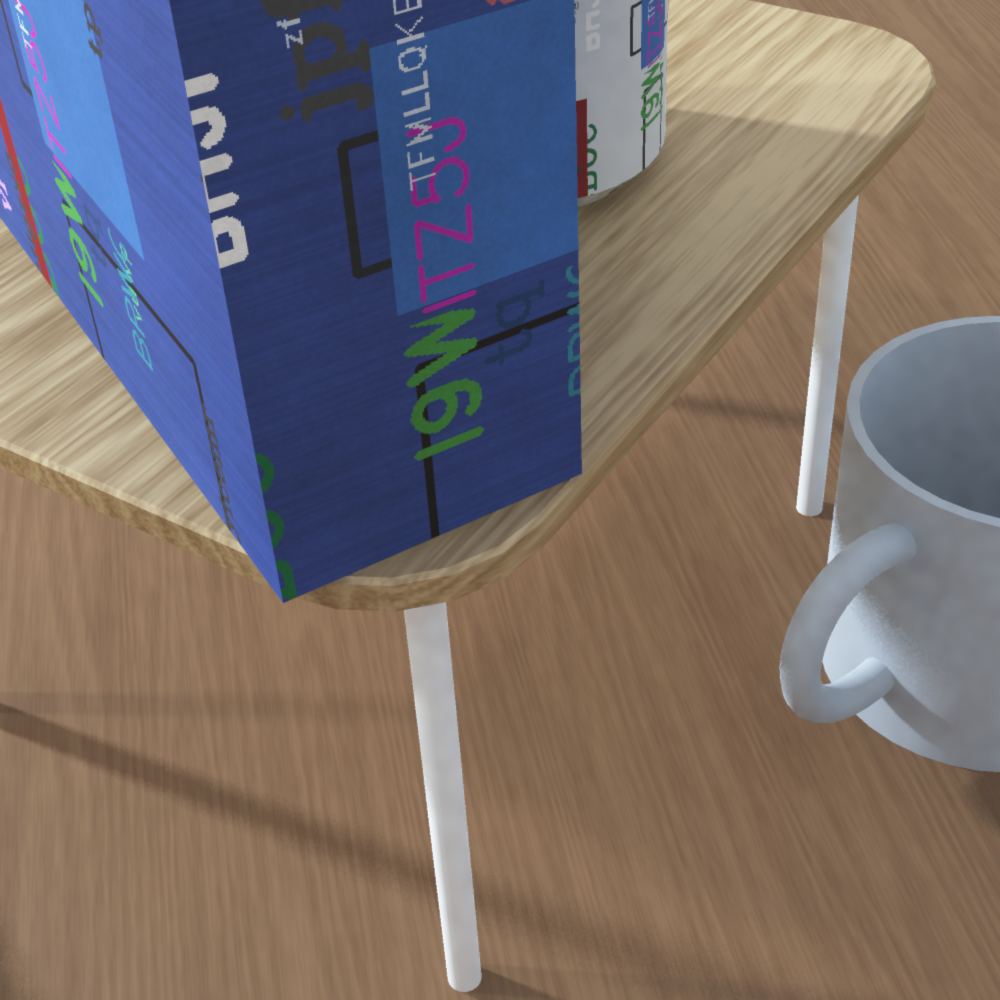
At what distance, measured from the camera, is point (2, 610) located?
0.48m

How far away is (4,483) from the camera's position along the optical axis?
526 millimetres

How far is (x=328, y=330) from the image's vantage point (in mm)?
234

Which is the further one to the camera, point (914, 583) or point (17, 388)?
point (914, 583)

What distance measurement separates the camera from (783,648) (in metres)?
0.38

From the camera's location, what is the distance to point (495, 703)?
0.44m

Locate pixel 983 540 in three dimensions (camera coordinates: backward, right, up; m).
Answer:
(-0.367, 0.112, -0.009)

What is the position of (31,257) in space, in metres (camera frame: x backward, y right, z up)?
(-0.344, -0.102, 0.053)

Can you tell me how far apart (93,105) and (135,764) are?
9.10 inches

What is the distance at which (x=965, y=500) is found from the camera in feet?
1.53

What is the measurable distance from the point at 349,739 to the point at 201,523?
0.553 ft

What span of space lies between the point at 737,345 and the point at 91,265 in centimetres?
31.8

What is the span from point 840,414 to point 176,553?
22.4 centimetres

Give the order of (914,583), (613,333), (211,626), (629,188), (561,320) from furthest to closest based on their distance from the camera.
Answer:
1. (211,626)
2. (914,583)
3. (629,188)
4. (613,333)
5. (561,320)

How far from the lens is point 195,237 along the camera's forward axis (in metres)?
0.22

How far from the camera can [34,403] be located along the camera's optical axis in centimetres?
30.7

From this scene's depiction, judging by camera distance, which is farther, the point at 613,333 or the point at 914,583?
the point at 914,583

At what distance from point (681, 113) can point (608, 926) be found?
7.84 inches

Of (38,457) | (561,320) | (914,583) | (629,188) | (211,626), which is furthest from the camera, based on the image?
(211,626)

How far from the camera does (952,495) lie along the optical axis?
46.4cm

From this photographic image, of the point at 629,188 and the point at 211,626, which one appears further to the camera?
the point at 211,626

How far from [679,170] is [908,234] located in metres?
0.28

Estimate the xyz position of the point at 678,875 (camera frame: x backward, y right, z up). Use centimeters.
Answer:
(-39.5, 4.5, -9.4)
